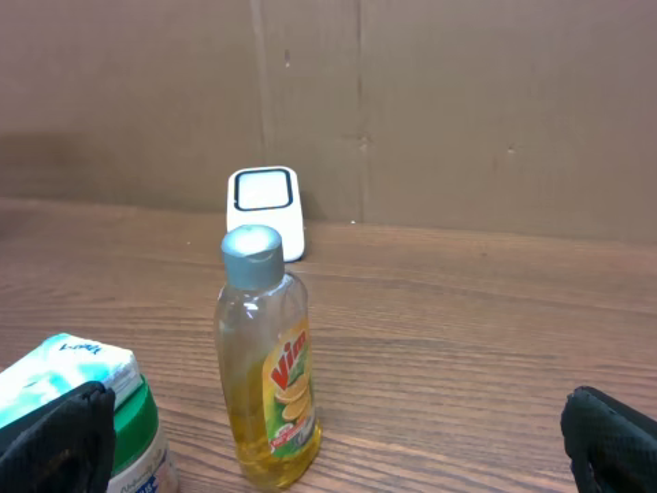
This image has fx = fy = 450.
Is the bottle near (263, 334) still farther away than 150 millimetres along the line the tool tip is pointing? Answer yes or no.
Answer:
no
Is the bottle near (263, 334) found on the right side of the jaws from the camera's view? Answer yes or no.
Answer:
no
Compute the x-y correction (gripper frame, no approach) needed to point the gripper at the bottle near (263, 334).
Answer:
left: 47 millimetres, then down: 69 millimetres
